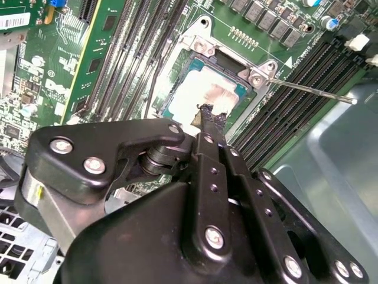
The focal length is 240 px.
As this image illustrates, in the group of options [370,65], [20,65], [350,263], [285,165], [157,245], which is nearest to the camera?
[157,245]

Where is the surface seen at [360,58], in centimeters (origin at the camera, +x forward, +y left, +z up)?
(14.7, -10.9, 5.2)

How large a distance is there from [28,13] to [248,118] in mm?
159

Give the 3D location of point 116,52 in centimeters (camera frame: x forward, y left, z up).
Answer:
(16.2, 5.0, 6.1)

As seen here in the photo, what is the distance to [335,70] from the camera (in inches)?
6.36

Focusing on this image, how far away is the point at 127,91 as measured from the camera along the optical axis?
17.9 cm

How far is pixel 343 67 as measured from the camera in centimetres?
16.2

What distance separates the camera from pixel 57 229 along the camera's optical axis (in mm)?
66

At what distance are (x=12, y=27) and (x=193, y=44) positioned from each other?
0.101 m

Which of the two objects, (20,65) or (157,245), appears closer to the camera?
(157,245)

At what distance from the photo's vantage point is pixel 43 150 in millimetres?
65

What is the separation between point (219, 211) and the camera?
2.88 inches

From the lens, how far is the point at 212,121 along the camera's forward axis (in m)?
0.153

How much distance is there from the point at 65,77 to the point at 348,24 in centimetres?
19.6

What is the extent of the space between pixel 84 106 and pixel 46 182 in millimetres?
125

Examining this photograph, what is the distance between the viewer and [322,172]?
0.555ft

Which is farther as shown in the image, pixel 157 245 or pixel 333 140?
pixel 333 140
